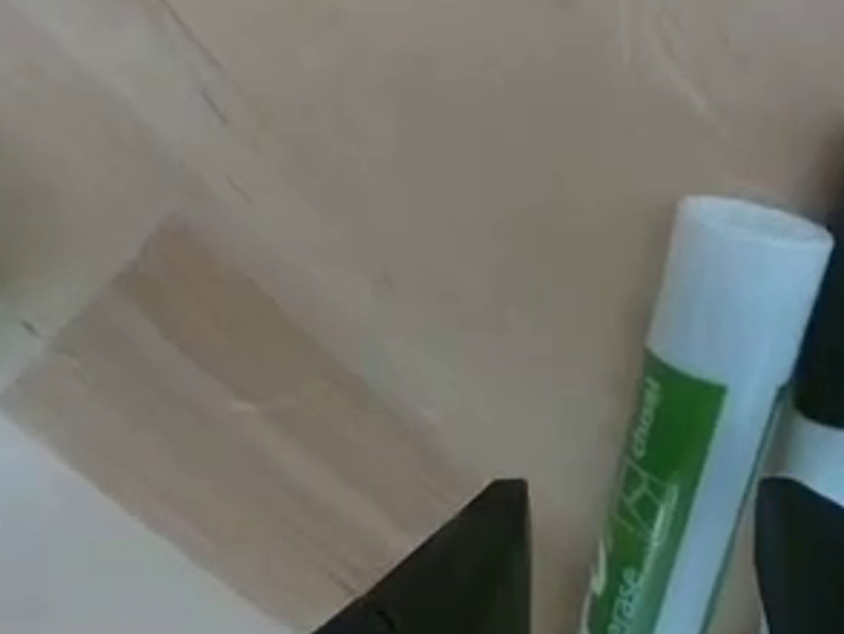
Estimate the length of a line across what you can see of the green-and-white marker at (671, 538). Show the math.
Real size ≈ 1.6 cm
Opposite edges: (606, 520), (727, 555)
Size in pixels = √((727 − 606)² + (555 − 520)²) = 126 px
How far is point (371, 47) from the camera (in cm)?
10.7
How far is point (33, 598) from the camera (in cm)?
13.4
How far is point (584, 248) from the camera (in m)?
0.118
